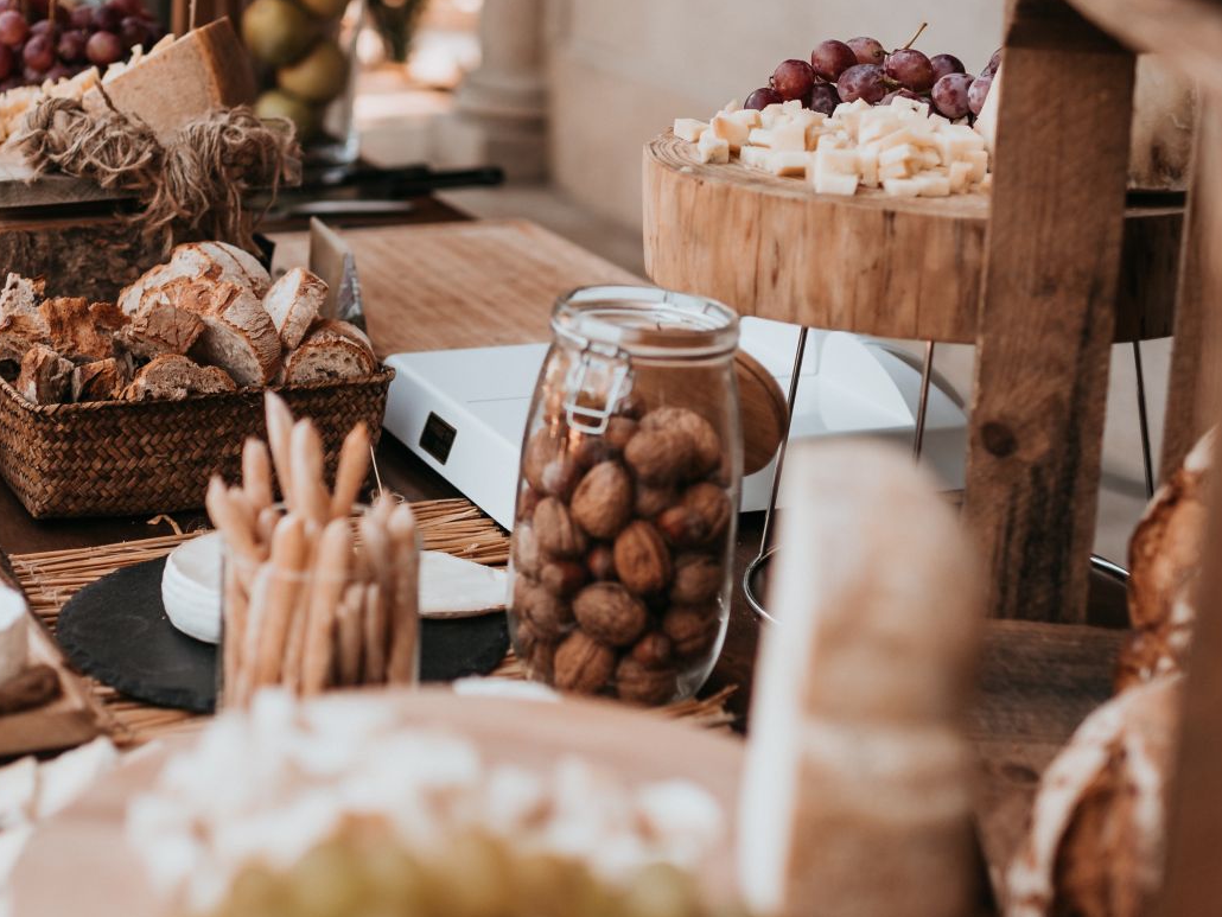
* **the glass jar with walnuts @ (628, 497) depth estimate:** 1.66 m
* **lens-to-woven wicker basket @ (147, 444) distance:** 1.99 m
* **the elevated wooden platter @ (858, 253) depth:** 1.79 m
* **point (699, 352) z distance from camera:** 1.65 m
* **point (296, 562) observed depth:** 1.56 m
* **point (119, 227) vs point (186, 830) nearer:** point (186, 830)
